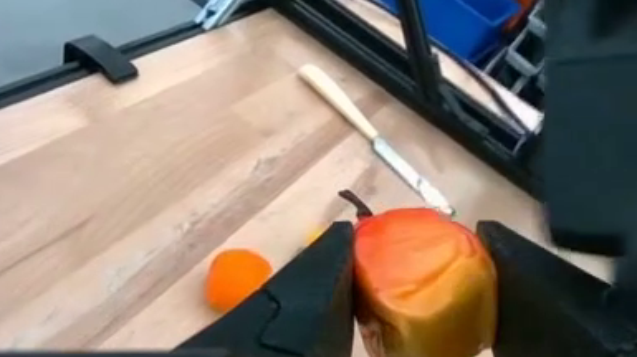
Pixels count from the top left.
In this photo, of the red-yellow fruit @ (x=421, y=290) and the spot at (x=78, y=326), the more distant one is the spot at (x=78, y=326).
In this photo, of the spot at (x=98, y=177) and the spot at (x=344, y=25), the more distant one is the spot at (x=344, y=25).
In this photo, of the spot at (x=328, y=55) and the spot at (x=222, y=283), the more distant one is the spot at (x=328, y=55).
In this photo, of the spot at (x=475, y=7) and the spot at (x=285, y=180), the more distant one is the spot at (x=475, y=7).
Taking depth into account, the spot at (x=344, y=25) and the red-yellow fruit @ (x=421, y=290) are 584 millimetres apart.
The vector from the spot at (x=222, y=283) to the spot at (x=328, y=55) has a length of 340 millimetres.
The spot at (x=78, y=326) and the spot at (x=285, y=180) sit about 191 millimetres from each other.
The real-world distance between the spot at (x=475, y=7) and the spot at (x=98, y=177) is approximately 2219 millimetres.
